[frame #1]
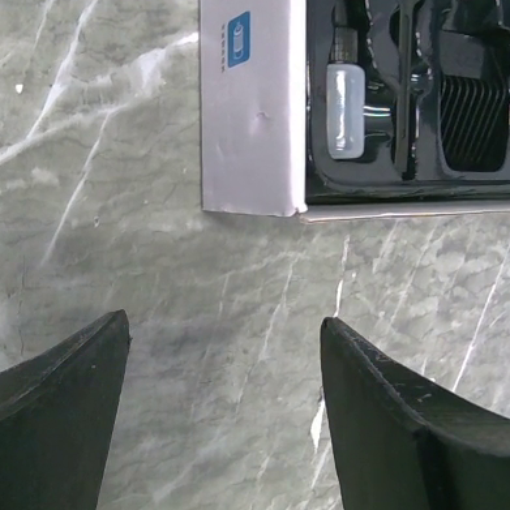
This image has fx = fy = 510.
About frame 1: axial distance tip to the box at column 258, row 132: 6 centimeters
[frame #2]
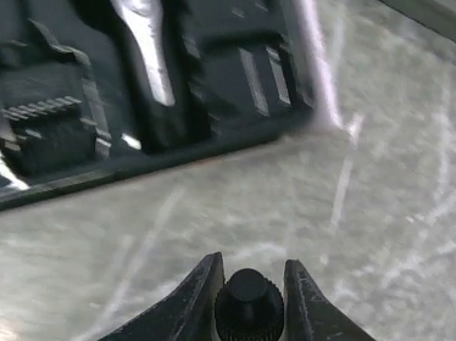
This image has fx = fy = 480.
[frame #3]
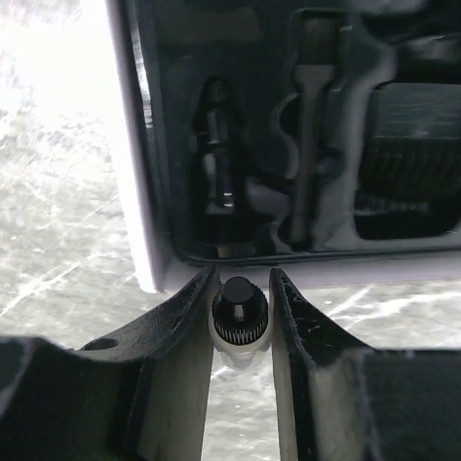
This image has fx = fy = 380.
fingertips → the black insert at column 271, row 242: 2 centimeters
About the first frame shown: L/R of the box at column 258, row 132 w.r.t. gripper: right
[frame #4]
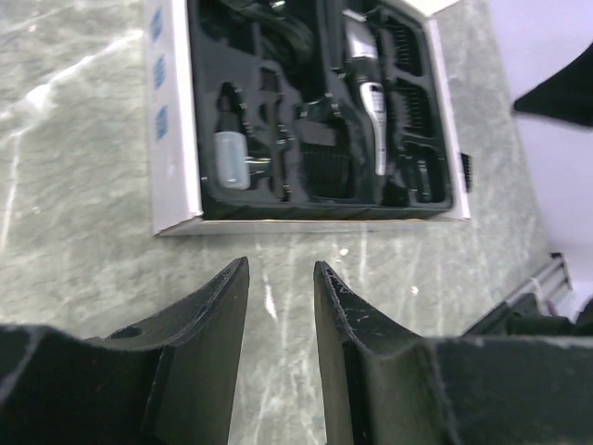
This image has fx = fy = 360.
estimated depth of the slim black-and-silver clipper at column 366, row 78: 29 centimeters
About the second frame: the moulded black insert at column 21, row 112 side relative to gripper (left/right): left
